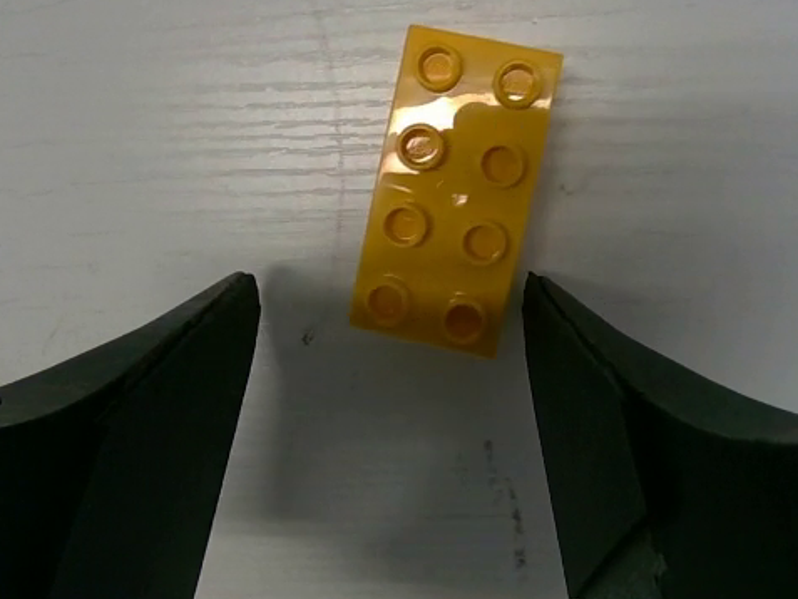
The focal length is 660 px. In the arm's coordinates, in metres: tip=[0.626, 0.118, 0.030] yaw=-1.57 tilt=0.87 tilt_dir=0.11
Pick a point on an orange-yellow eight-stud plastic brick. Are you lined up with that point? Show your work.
Orange-yellow eight-stud plastic brick: pixel (459, 193)
Where the gripper would land if lowered straight down: (389, 292)
Gap right in the picture ≈ 0.017 m
Gap up in the picture ≈ 0.022 m
Picture right, in the arm's axes = (cos(yaw), sin(yaw)) = (cos(-1.57), sin(-1.57)) = (0.001, -1.000)
Picture up, in the arm's axes = (-sin(yaw), cos(yaw)) = (1.000, 0.001)
Move = gap right * picture right + gap up * picture up = 0.017 * (0.001, -1.000) + 0.022 * (1.000, 0.001) = (0.022, -0.017) m
New position = tip + move = (0.626, 0.118) + (0.022, -0.017) = (0.648, 0.101) m
Length of the move = sqrt(0.022^2 + (-0.017)^2) = 0.028 m
Lined up (within 0.02 m)? 0.028 >= 0.02, so no
